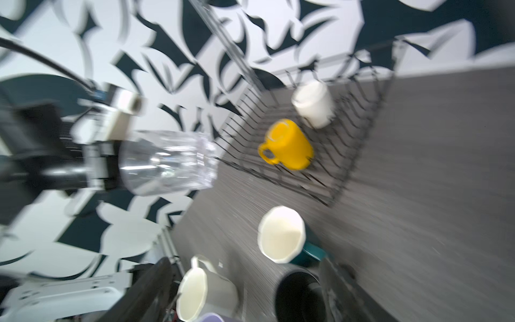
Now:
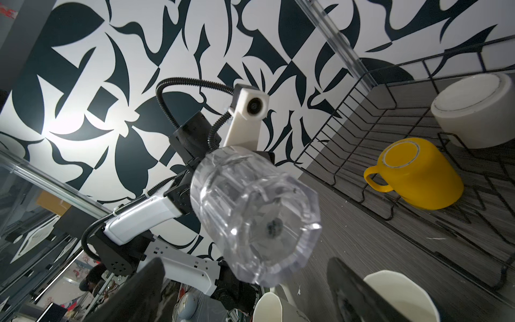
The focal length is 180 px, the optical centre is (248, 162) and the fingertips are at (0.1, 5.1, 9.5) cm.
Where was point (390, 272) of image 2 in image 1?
[280, 208]
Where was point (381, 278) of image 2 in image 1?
[274, 215]
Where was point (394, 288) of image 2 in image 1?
[282, 223]
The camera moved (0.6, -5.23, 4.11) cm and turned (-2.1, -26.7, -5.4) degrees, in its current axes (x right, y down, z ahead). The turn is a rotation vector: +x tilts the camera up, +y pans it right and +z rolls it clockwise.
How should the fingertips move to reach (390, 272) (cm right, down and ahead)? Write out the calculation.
Match in image 1: (280, 208)
Lens distortion: small
Corrected for the turn = (280, 208) rotated by (2.1, 26.7, 5.4) degrees = (376, 218)
Disparity in y = 218 - 272 = -54 px
Pixels from centre = 218 - 162 = 56 px
Depth = (focal length × move down - pixels from centre × move ahead) / disparity = (180 × (-5.23) - 56 × 4.11) / (-54) = (-941.4 - 230.16) / (-54) = -1171.56 / (-54) = 21.7 cm
Right of the camera ≈ 17.3 cm
Down from the camera ≈ 12.4 cm
Offset = (right, down, depth) - fingertips = (17.3, 12.4, 21.7) - (0.1, 5.1, 9.5) = (17.2, 7.3, 12.2) cm
Between the fingers? no
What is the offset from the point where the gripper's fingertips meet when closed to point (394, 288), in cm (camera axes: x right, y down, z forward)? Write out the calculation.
Match in image 1: (282, 223)
Lens distortion: small
Corrected for the turn = (282, 223) rotated by (2.1, 26.7, 5.4) degrees = (376, 236)
Disparity in y = 236 - 288 = -52 px
Pixels from centre = 236 - 162 = 74 px
Depth = (focal length × move down - pixels from centre × move ahead) / disparity = (180 × (-5.23) - 74 × 4.11) / (-52) = (-941.4 - 304.14) / (-52) = -1245.54 / (-52) = 24.0 cm
Right of the camera ≈ 19.6 cm
Down from the camera ≈ 15.7 cm
Offset = (right, down, depth) - fingertips = (19.6, 15.7, 24.0) - (0.1, 5.1, 9.5) = (19.5, 10.6, 14.5) cm
Between the fingers? no
